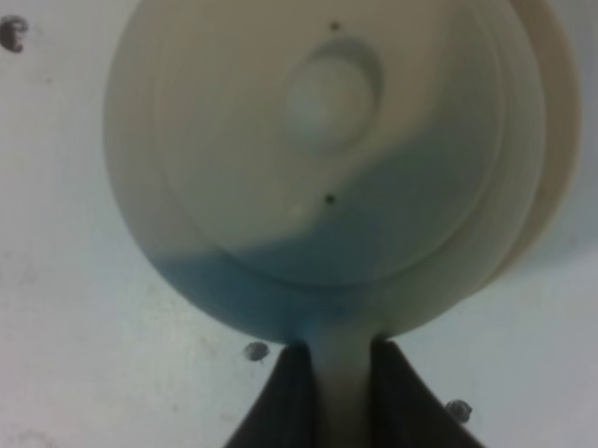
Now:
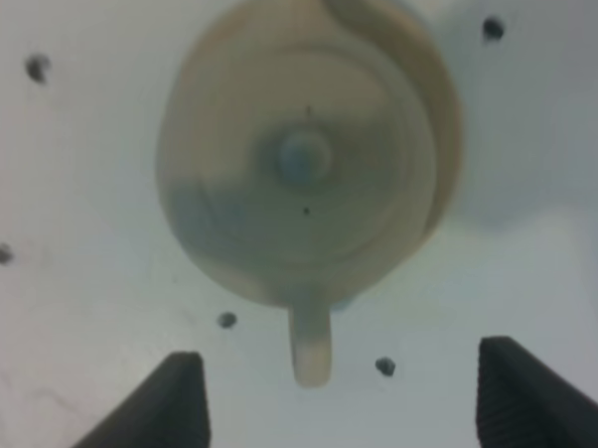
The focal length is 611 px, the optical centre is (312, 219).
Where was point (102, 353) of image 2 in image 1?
[104, 390]
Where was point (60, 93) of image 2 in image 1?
[42, 67]
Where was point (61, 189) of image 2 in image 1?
[48, 191]
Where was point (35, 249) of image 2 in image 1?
[19, 264]
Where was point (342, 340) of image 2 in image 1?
hidden
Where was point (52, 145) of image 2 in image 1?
[35, 135]
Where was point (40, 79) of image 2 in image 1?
[16, 49]
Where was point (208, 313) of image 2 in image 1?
[234, 343]
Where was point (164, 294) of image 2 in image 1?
[179, 320]
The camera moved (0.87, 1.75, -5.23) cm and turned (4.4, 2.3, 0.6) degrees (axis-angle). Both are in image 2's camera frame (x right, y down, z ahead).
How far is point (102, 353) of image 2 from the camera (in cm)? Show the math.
Same point in image 1: (104, 390)
Lens distortion: small
Without the rotation = (104, 390) rotated by (-4.4, -2.3, -0.6) degrees = (73, 447)
Parallax in y = 447 - 353 = 94 px
Pixels from centre = 447 - 219 = 228 px
Depth = (focal length * move down - pixels from centre * move ahead) / parallax = (611 * 1.75 - 228 * (-5.23)) / 94 = (1069.25 - (-1192.44)) / 94 = 2261.69 / 94 = 24.1 cm
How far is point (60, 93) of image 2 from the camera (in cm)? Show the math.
Same point in image 1: (42, 67)
Lens distortion: small
Without the rotation = (42, 67) rotated by (-4.4, -2.3, -0.6) degrees = (15, 117)
Parallax in x = 15 - 60 = -45 px
Pixels from centre = 15 - 312 = -297 px
Depth = (focal length * move right - pixels from centre * move ahead) / parallax = (611 * 0.87 - (-297) * (-5.23)) / (-45) = (531.57 - 1553.31) / (-45) = -1021.74 / (-45) = 22.7 cm
